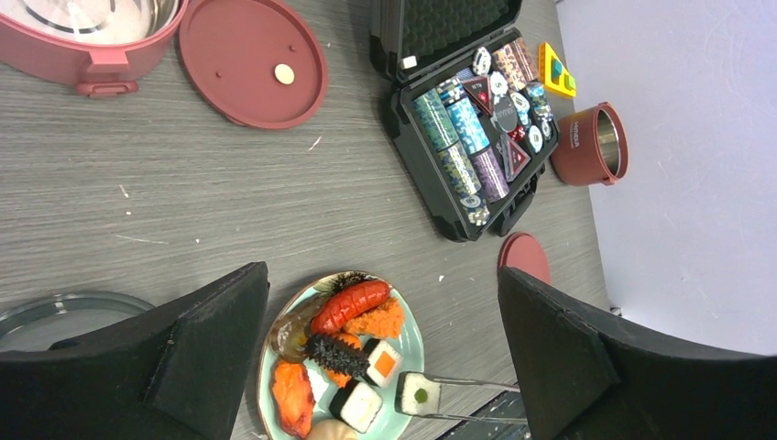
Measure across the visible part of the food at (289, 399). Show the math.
Real size ≈ 3.4 cm
Endpoints: (275, 403), (313, 394)
Size in the image = √((313 − 275)² + (403 − 394)²) = 39 px
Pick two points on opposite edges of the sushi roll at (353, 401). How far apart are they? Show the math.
Real size ≈ 4.8 cm
Endpoints: (337, 391), (376, 417)
Size in the image = √((376 − 337)² + (417 − 391)²) = 47 px
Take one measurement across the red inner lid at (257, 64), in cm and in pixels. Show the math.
Real size ≈ 14.2 cm
Endpoints: (184, 64), (325, 64)
Size in the image = 325 − 184 = 141 px
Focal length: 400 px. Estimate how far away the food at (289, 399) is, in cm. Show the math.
Depth = focal length × real size / size in the image = 400 × 3.4 / 39 = 34.9 cm
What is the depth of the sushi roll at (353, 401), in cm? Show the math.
Depth = focal length × real size / size in the image = 400 × 4.8 / 47 = 40.9 cm
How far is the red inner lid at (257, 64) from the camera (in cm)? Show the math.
Depth = focal length × real size / size in the image = 400 × 14.2 / 141 = 40.3 cm
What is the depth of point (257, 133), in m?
0.39
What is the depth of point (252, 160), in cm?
38.2
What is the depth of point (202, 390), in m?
0.10
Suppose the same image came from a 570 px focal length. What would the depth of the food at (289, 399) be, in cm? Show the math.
Depth = focal length × real size / size in the image = 570 × 3.4 / 39 = 49.7 cm
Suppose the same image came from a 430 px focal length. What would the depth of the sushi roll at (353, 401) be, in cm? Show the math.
Depth = focal length × real size / size in the image = 430 × 4.8 / 47 = 43.9 cm
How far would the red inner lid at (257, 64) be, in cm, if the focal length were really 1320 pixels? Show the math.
Depth = focal length × real size / size in the image = 1320 × 14.2 / 141 = 132.9 cm
